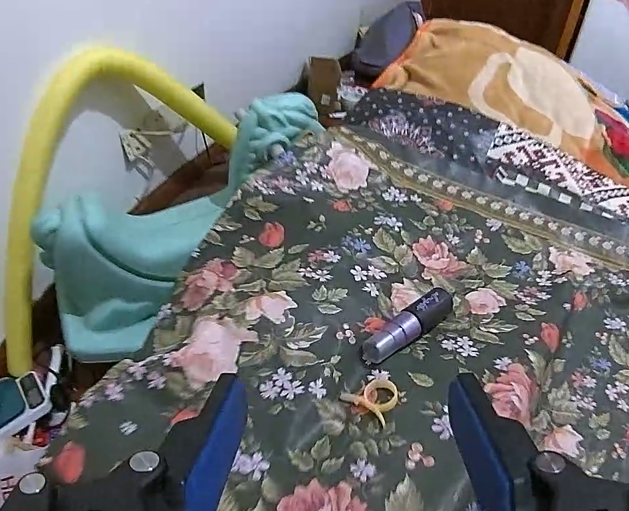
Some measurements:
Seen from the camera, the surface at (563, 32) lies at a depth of 1.553m.
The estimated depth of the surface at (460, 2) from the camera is 2.215m.
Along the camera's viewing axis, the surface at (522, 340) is 0.298m out.
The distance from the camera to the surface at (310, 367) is 0.277m.
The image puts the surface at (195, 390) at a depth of 0.261m.
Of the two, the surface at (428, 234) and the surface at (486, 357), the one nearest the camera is the surface at (486, 357).
